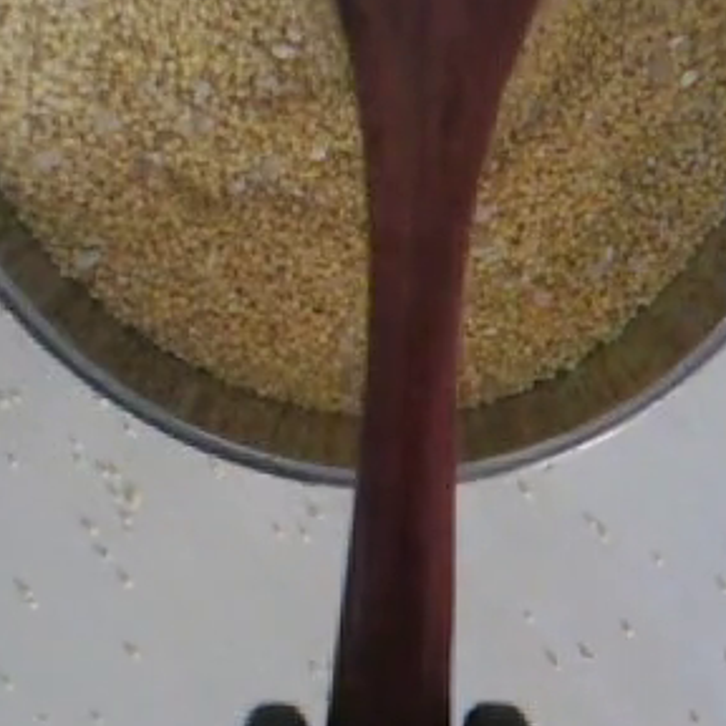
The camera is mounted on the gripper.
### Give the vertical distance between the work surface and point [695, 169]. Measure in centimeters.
4.7 cm.

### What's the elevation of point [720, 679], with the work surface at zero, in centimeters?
0.0 cm.

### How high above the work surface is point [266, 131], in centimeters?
3.9 cm.

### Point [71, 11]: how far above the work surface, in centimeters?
4.8 cm.

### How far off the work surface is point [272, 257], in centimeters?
4.2 cm.

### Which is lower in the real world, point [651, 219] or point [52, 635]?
Point [52, 635].

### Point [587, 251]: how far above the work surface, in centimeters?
4.3 cm.

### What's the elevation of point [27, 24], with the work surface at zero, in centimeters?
5.0 cm.

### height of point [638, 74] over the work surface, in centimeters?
4.3 cm.

